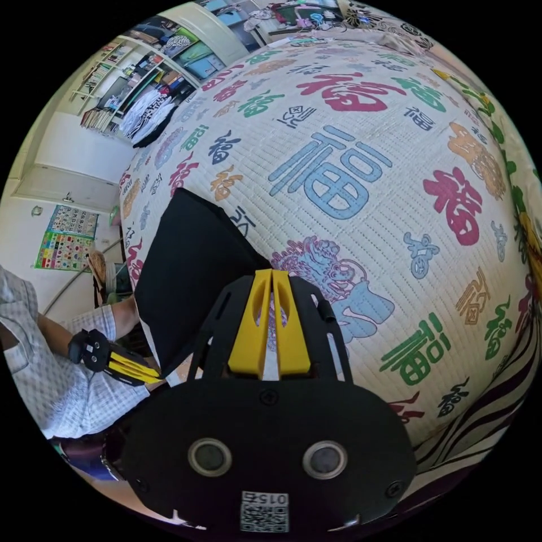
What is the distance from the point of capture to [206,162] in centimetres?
25.4

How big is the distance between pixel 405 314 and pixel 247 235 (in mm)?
223

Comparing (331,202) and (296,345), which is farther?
(331,202)

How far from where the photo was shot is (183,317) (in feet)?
0.87

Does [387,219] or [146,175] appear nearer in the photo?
[387,219]

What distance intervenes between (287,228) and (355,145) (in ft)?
0.51

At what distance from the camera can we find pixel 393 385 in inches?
5.55

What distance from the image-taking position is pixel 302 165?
7.23 inches

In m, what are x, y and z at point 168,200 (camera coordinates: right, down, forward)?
(-0.233, -0.169, 0.300)

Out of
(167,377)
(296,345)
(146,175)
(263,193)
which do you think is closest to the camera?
(296,345)

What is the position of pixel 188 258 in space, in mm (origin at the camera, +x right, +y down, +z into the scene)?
(-143, -27, 258)

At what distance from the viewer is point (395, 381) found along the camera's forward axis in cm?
14.0

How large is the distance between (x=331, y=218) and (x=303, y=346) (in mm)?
156

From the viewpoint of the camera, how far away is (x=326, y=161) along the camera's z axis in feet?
0.56

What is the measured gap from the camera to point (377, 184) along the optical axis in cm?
14.9

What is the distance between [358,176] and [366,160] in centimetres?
3.2

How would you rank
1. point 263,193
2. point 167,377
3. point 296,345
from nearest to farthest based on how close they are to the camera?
point 296,345, point 263,193, point 167,377

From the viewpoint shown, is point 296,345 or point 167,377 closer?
point 296,345

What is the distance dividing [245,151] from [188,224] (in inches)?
6.48

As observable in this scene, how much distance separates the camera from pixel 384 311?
15.0cm

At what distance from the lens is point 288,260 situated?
0.19 m

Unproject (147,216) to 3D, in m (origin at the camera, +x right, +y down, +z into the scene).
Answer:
(-0.343, -0.161, 0.349)
